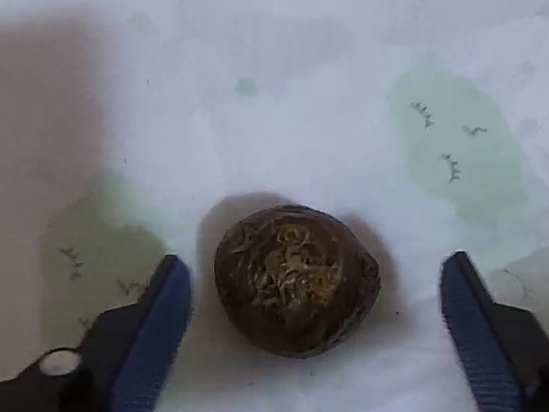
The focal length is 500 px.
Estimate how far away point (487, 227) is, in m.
0.15
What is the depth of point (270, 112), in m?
0.17
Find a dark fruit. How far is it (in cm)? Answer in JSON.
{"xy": [295, 278], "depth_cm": 11.7}
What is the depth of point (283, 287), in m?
0.12
